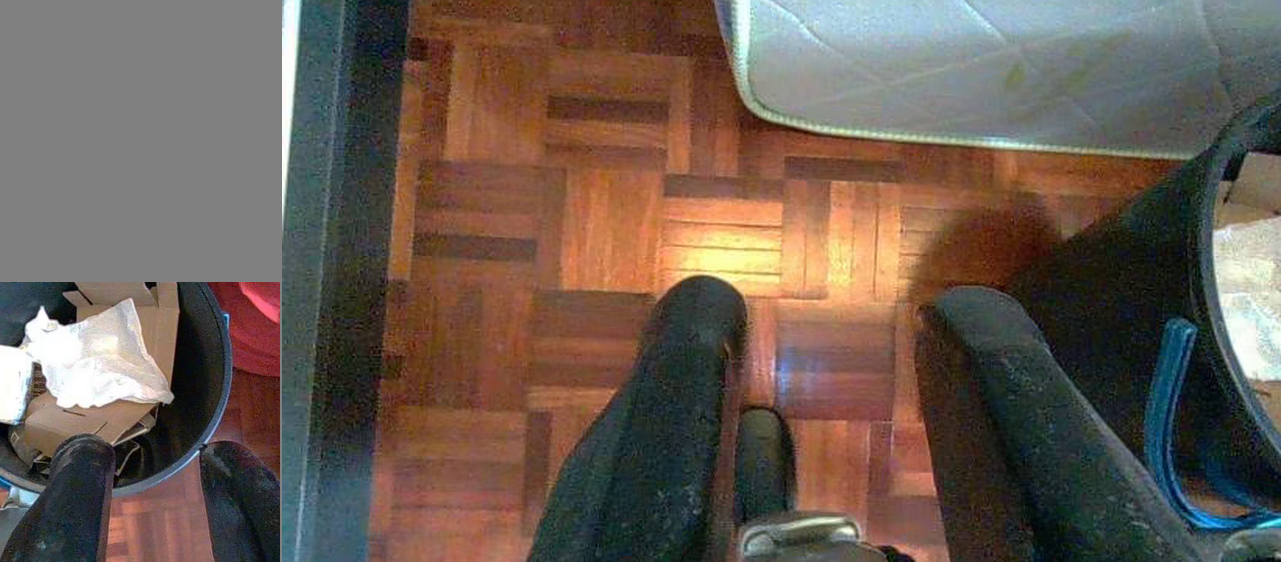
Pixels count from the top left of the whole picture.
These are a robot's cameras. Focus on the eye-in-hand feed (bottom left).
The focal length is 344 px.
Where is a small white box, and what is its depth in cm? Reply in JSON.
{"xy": [5, 383], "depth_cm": 40.4}
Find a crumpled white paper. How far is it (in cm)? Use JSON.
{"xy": [98, 360], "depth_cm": 46.7}
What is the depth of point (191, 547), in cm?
67.2
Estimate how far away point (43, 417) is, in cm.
42.7
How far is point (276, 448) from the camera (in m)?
0.693
